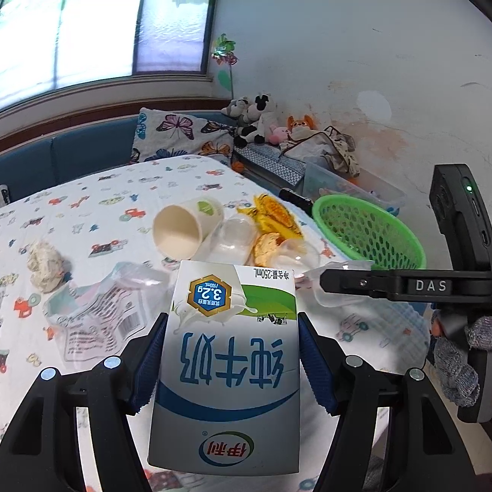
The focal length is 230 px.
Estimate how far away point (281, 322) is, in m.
0.106
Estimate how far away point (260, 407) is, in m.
0.080
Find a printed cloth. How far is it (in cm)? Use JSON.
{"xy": [75, 216], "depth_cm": 34.5}
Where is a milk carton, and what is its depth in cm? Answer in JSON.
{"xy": [226, 407], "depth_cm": 8.0}
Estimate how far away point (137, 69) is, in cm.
136.2
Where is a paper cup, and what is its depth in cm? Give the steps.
Pixel: (179, 229)
Edges: (161, 252), (206, 196)
Apparent size = sqrt((206 - 161)^2 + (252 - 196)^2) = 72 px
Actual size: about 9.3 cm
Distance = focal length * actual size / apparent size = 230 * 9.3 / 72 = 29.7 cm
